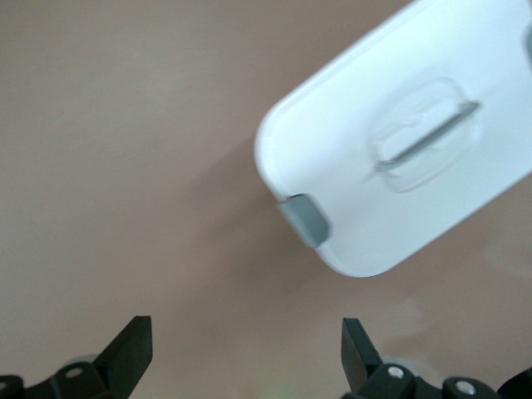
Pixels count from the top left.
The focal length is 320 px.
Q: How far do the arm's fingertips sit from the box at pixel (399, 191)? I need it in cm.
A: 28.0
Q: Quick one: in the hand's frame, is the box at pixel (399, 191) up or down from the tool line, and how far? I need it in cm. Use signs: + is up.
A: 5.7
